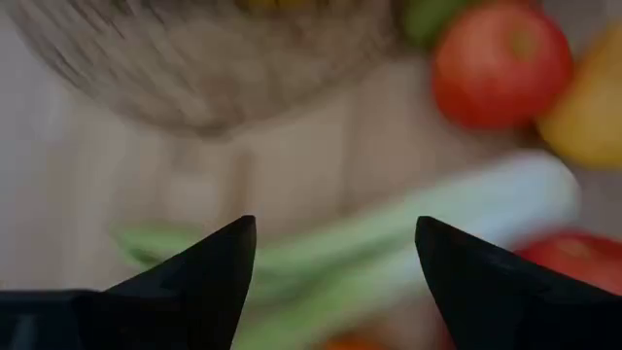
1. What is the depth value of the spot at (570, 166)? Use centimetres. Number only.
23.1
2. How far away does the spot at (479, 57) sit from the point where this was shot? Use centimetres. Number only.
18.2
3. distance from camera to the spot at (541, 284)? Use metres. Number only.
0.062
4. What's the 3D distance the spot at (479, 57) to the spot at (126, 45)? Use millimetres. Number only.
259
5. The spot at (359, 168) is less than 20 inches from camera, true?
yes
